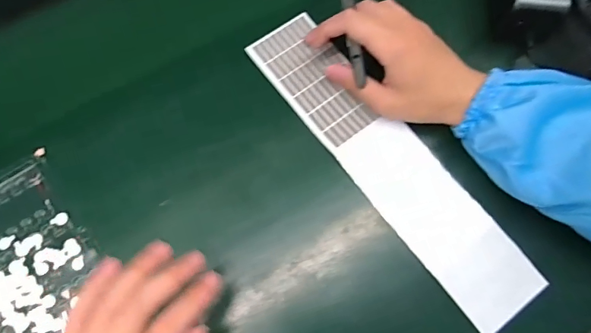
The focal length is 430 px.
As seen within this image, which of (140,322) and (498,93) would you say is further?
(498,93)

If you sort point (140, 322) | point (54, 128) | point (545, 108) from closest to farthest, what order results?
point (140, 322) → point (545, 108) → point (54, 128)

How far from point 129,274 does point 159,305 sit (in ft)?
0.090

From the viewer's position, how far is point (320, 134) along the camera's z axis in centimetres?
38.0

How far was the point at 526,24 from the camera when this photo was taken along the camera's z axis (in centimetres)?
39.1

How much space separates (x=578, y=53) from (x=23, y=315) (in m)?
0.514

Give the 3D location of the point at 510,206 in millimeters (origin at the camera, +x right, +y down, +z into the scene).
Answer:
(180, 33, 358)

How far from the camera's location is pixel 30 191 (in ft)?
1.159

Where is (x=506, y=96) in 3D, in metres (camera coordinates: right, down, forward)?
(0.166, -0.055, 0.338)

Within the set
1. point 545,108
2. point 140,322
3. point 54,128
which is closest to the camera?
point 140,322

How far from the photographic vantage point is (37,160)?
0.361m

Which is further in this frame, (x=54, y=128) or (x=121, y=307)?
(x=54, y=128)

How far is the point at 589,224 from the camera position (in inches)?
12.75

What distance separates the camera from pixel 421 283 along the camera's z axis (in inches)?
13.27

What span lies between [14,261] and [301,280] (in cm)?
22.7

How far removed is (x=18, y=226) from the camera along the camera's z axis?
1.127 ft

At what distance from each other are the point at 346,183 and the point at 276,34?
0.160 meters

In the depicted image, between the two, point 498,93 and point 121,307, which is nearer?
point 121,307

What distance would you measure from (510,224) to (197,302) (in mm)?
259

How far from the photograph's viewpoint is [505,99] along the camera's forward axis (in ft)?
1.106

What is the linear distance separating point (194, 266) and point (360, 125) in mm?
197

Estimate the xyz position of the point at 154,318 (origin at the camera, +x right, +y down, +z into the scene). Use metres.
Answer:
(-0.080, 0.086, 0.239)

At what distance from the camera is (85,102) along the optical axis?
38.3cm
